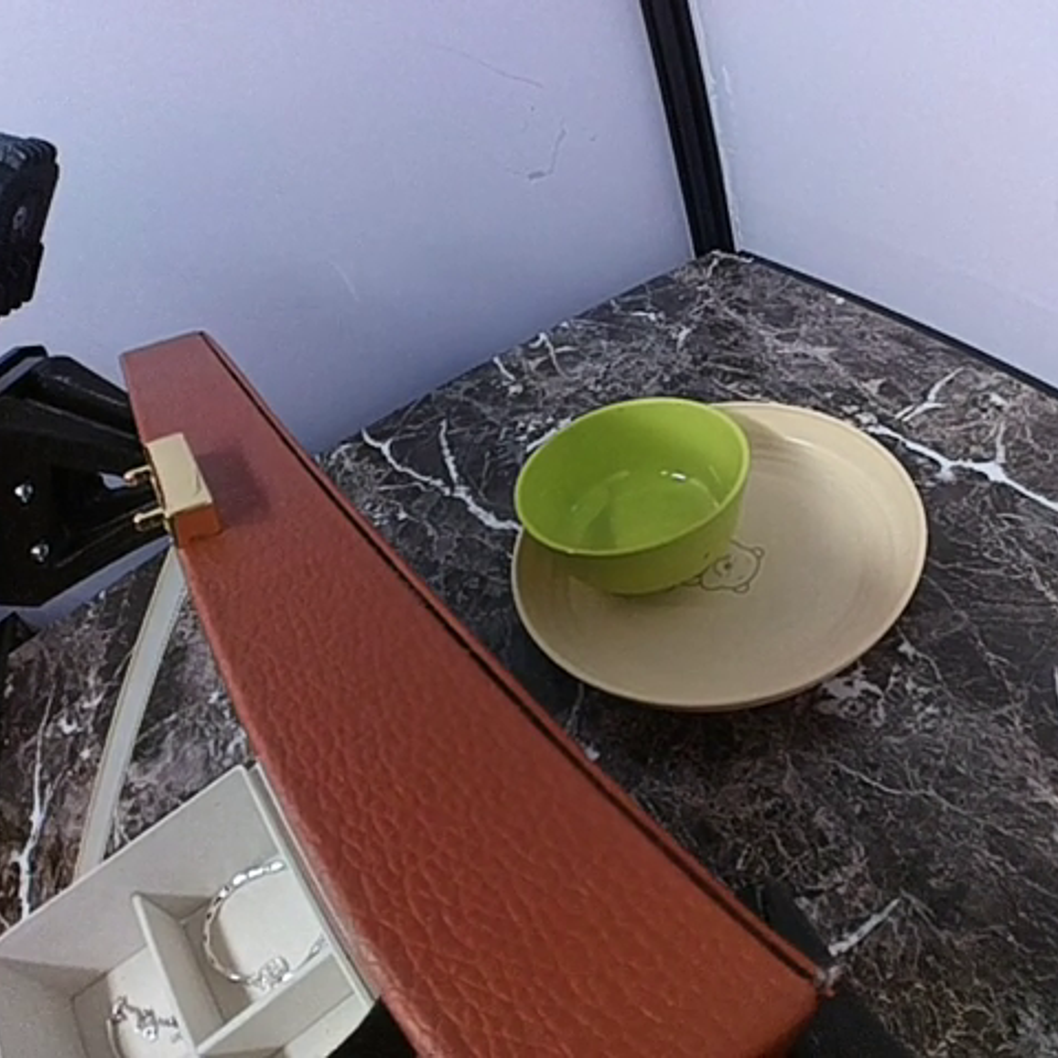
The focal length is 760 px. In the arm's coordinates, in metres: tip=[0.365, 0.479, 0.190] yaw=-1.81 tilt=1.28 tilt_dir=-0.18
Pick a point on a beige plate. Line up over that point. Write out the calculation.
Beige plate: pixel (816, 578)
Spot straight below the gripper: (619, 914)
Gap right in the image ≈ 0.060 m
Gap up in the image ≈ 0.206 m
Image right, in the arm's axes = (cos(yaw), sin(yaw)) = (cos(-1.81), sin(-1.81)) = (-0.237, -0.972)
Image up, in the arm's axes = (-sin(yaw), cos(yaw)) = (0.972, -0.237)
Move = gap right × image right + gap up × image up = 0.060 × (-0.237, -0.972) + 0.206 × (0.972, -0.237) = (0.186, -0.107) m
Target = tip + move = (0.365, 0.479) + (0.186, -0.107) = (0.551, 0.372) m
Length of the move = √(0.186² + (-0.107)²) = 0.215 m
Already lined up (within 0.02 m)? 0.215 ≥ 0.02, so no
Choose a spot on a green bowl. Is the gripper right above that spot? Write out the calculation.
Green bowl: pixel (633, 490)
Spot straight below the gripper: (619, 914)
Gap right in the image ≈ -0.024 m
Gap up in the image ≈ 0.276 m
Image right, in the arm's axes = (cos(yaw), sin(yaw)) = (cos(-1.81), sin(-1.81)) = (-0.237, -0.972)
Image up, in the arm's axes = (-sin(yaw), cos(yaw)) = (0.972, -0.237)
Move = gap right × image right + gap up × image up = -0.024 × (-0.237, -0.972) + 0.276 × (0.972, -0.237) = (0.274, -0.042) m
Target = tip + move = (0.365, 0.479) + (0.274, -0.042) = (0.639, 0.437) m
Length of the move = √(0.274² + (-0.042)²) = 0.277 m
Lined up (within 0.02 m)? 0.277 ≥ 0.02, so no
